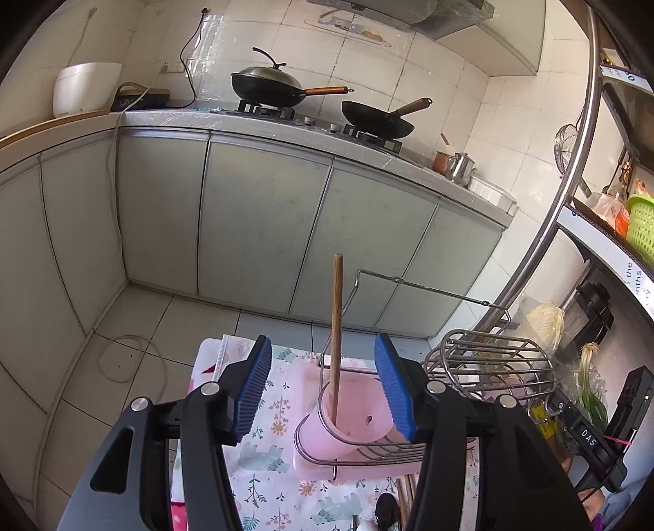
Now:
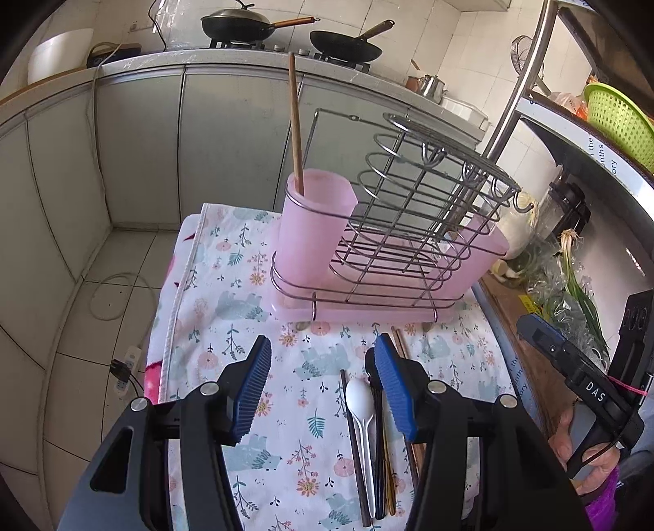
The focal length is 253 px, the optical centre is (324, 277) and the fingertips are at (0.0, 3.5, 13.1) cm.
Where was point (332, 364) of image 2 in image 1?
[345, 511]
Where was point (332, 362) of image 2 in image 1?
[346, 509]
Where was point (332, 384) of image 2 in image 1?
[344, 526]
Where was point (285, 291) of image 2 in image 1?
[307, 458]
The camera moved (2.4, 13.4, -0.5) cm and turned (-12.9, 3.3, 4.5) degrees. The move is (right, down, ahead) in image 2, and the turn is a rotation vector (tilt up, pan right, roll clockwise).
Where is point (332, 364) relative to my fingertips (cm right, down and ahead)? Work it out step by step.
In image 1: (345, 511)
Lens distortion: too large to triangulate
Depth: about 27.6 cm
Right of the camera: about 0.9 cm
Down from the camera: about 10.0 cm
Offset = (right, down, depth) - fingertips = (0.9, 10.0, 27.6) - (0.0, 3.5, 13.1) = (0.9, 6.5, 14.5) cm
Between the fingers? no
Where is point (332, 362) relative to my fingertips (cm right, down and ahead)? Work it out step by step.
In image 1: (346, 509)
Lens distortion: too large to triangulate
Depth: about 27.7 cm
Right of the camera: about 0.9 cm
Down from the camera: about 9.8 cm
Offset = (right, down, depth) - fingertips = (0.9, 9.8, 27.7) - (0.0, 3.5, 13.1) = (0.9, 6.3, 14.6) cm
Between the fingers? no
